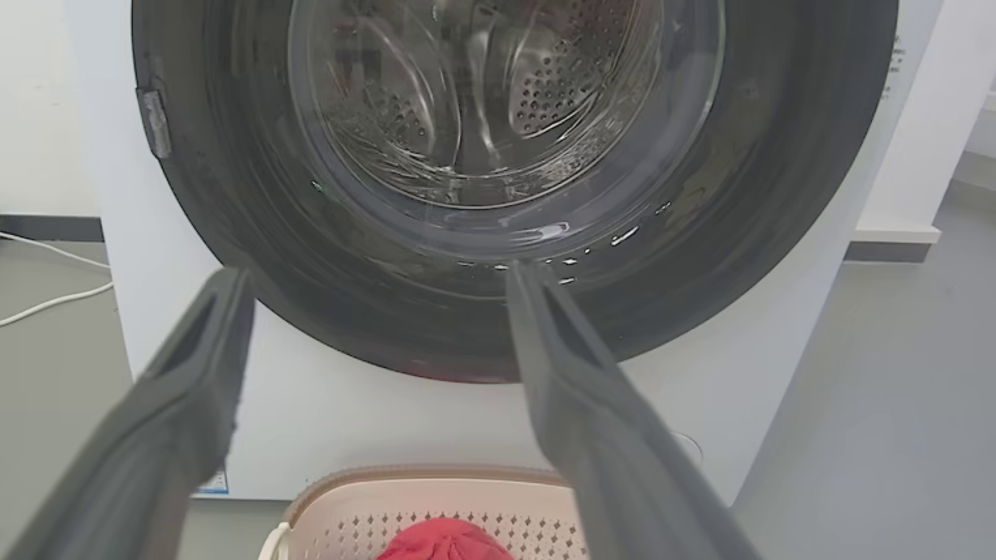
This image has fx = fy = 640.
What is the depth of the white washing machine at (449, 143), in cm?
48.0
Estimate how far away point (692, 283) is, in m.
0.487
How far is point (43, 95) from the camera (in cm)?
106.3
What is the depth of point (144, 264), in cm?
52.9
